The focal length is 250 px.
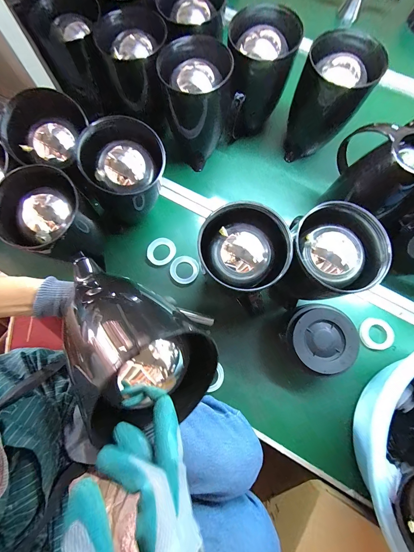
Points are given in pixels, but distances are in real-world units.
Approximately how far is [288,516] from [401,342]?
0.39 meters

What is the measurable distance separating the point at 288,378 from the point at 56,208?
20.19 inches

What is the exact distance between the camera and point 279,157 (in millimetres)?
599

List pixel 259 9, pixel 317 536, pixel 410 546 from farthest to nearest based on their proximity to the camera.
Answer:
pixel 259 9, pixel 317 536, pixel 410 546

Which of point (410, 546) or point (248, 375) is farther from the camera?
point (248, 375)

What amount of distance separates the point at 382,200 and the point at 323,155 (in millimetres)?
200

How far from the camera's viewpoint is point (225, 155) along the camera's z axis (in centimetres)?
60.2

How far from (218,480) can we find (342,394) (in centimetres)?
27.8

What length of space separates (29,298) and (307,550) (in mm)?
585

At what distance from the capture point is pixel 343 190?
48.5 cm

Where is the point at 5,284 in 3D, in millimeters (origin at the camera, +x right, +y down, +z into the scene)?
(-270, 12, 319)

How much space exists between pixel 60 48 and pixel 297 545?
97.2cm

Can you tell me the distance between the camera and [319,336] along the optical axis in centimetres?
44.2

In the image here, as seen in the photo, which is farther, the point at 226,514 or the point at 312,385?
the point at 312,385

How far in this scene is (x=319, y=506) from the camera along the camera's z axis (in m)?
0.42

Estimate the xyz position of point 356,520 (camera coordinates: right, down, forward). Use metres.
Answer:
(0.242, 0.397, 0.408)

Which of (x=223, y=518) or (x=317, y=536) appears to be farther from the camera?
(x=317, y=536)

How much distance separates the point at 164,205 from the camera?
560 mm

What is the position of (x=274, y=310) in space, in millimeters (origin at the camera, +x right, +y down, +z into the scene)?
(139, 72, 516)

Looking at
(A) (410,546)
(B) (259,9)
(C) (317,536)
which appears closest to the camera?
(A) (410,546)

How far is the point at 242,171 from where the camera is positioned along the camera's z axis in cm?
62.0

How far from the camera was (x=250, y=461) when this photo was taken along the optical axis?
1.148 ft

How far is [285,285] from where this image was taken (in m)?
0.51
